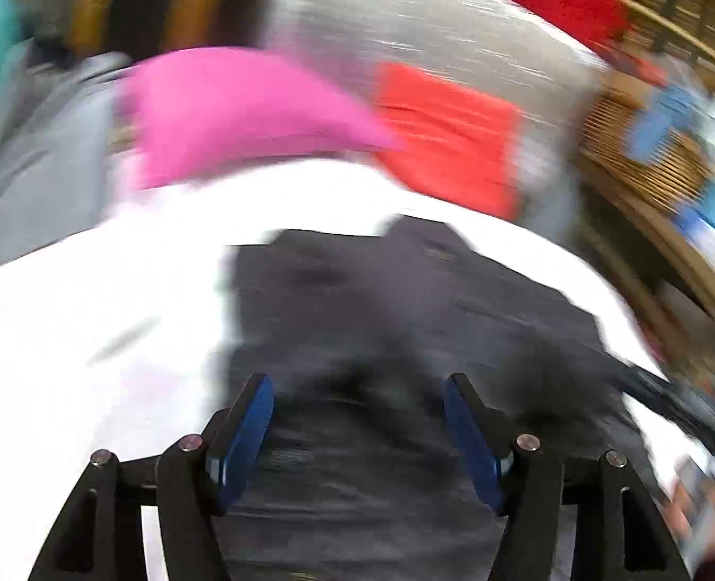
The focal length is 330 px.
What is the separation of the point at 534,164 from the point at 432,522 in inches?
39.90

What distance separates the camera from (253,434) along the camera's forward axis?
0.282ft

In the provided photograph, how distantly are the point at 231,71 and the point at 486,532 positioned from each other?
1.940ft

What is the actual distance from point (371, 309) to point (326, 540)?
21.5 centimetres

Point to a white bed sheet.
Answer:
[65, 333]

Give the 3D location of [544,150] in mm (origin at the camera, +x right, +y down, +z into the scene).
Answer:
(586, -438, 822)

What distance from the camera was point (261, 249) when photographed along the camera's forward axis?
333mm

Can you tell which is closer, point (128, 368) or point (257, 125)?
point (128, 368)

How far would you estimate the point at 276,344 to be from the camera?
0.810ft

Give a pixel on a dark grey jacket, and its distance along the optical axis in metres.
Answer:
[399,313], 0.327 metres

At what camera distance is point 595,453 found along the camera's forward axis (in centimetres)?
25.1

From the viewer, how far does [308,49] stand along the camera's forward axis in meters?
0.69

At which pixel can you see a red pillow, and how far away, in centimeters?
(452, 138), 71.4 centimeters

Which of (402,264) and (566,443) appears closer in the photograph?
(566,443)

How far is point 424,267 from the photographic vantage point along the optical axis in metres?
0.42

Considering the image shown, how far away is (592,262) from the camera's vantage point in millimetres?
966

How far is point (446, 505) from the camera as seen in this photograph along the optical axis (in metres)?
0.20

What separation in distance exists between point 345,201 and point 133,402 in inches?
15.87

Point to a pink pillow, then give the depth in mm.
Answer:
[240,111], 330 mm

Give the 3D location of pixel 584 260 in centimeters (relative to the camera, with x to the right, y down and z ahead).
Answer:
(85.1, -11.3, 99.6)

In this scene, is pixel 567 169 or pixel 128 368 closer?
pixel 128 368
